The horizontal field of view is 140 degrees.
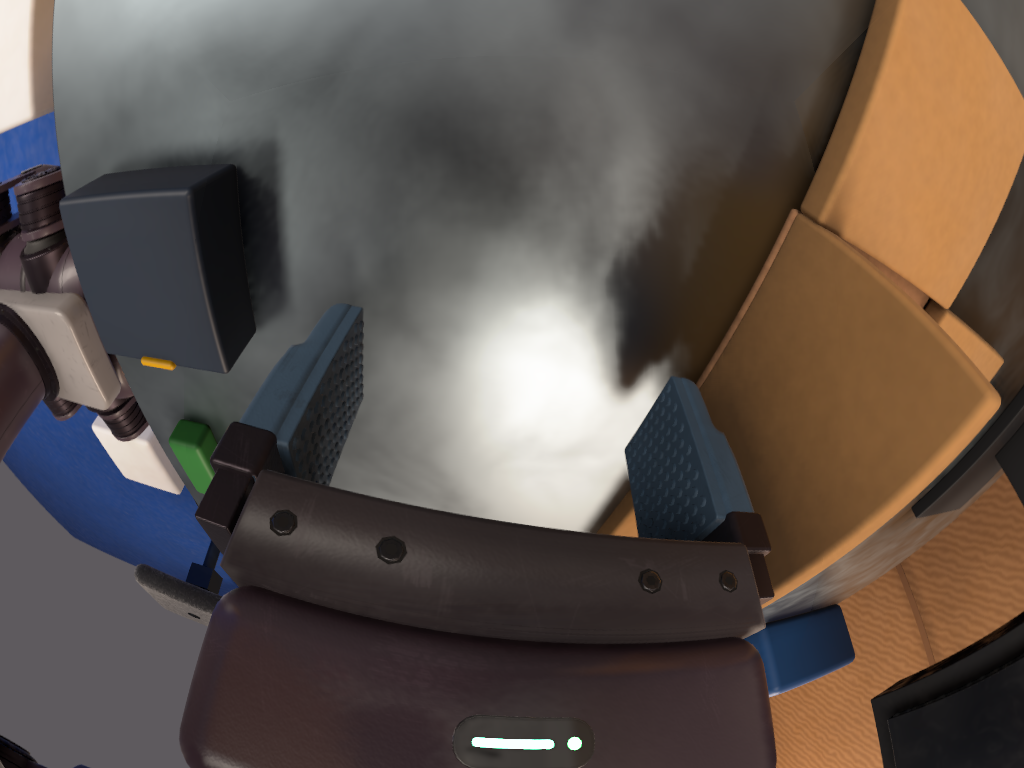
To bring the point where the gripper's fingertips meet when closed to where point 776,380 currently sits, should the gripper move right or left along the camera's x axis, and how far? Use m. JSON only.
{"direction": "right", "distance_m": 0.077}

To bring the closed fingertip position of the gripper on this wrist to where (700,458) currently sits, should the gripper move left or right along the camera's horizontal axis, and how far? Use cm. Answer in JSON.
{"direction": "right", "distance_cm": 4.9}

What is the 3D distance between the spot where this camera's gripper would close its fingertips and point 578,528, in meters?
0.126

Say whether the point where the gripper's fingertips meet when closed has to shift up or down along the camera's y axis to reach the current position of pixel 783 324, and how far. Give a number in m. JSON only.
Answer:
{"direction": "up", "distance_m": 0.018}

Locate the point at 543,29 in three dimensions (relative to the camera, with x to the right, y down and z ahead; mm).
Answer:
(7, -82, 72)

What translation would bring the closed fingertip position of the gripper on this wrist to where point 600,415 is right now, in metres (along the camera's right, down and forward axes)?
(0.035, 0.011, 0.027)

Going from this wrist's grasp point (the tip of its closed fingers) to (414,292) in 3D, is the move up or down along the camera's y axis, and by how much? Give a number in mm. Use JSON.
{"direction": "up", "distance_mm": 28}

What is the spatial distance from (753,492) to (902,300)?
6.9cm

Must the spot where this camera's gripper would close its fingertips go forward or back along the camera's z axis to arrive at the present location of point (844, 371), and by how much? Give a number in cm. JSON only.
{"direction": "back", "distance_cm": 5.2}

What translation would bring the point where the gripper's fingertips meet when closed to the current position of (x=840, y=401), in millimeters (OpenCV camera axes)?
(80, 3, -52)

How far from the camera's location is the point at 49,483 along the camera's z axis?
72.47 inches

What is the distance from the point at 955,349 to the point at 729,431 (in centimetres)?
8.0

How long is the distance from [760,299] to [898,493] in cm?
7.4

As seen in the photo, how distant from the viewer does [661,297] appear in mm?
123

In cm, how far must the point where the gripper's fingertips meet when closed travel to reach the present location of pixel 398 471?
8.1

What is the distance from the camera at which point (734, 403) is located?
123 mm

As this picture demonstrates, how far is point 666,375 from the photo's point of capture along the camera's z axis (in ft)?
0.477

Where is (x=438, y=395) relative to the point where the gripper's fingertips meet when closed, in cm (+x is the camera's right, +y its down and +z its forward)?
(-2.6, 0.3, 1.8)

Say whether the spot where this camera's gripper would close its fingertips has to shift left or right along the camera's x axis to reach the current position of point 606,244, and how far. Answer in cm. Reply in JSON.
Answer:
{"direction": "right", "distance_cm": 2.7}

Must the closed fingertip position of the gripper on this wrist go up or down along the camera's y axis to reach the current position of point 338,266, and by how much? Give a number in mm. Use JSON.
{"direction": "up", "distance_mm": 36}
